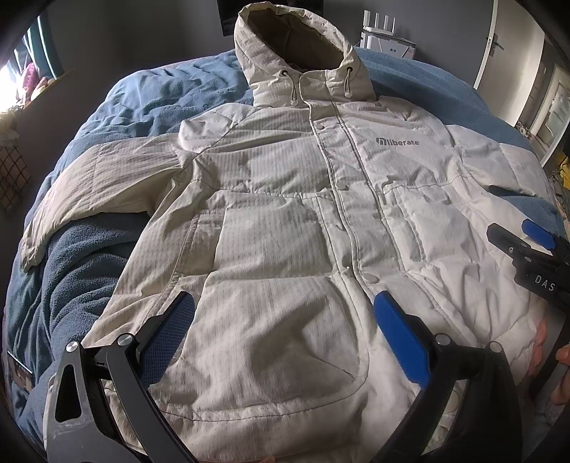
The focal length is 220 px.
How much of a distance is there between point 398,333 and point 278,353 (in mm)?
78

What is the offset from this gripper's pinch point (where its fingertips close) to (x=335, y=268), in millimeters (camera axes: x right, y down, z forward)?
(50, -1, 73)

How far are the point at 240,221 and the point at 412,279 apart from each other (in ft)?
0.611

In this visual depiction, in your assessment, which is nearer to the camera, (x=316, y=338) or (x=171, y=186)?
(x=316, y=338)

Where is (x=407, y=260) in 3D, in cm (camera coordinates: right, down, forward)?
(13.0, 2.9, 20.4)

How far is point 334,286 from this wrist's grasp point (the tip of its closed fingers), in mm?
63

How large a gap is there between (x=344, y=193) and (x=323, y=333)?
0.187 m

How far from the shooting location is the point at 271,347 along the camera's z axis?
0.127 meters

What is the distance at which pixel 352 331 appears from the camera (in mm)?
139

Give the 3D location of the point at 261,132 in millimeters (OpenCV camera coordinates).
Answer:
(-38, -169, 340)

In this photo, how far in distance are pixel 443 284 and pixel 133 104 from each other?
0.818 m

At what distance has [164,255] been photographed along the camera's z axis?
0.620ft

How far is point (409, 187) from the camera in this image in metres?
0.272

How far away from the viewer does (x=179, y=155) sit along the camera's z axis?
285 millimetres

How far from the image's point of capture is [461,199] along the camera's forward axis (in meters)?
0.255

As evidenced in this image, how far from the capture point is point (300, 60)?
0.386m

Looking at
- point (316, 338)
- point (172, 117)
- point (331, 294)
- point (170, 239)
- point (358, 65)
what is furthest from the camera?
point (172, 117)

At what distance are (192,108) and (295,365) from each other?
0.524 metres

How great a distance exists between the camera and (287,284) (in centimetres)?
17.1

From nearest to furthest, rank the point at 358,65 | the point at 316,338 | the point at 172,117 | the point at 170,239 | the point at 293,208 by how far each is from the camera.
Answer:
1. the point at 316,338
2. the point at 170,239
3. the point at 293,208
4. the point at 358,65
5. the point at 172,117

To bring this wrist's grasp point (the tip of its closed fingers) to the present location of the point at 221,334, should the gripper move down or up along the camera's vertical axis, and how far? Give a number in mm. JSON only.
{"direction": "down", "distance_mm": 35}

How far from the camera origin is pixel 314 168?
0.294 m

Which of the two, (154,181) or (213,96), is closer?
(154,181)

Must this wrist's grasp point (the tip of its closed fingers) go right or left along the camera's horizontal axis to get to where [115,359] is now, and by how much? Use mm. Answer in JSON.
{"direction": "left", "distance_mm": 58}

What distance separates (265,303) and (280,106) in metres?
0.377

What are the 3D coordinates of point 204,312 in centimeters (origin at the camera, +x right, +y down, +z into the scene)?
(-6.0, 6.0, 15.2)
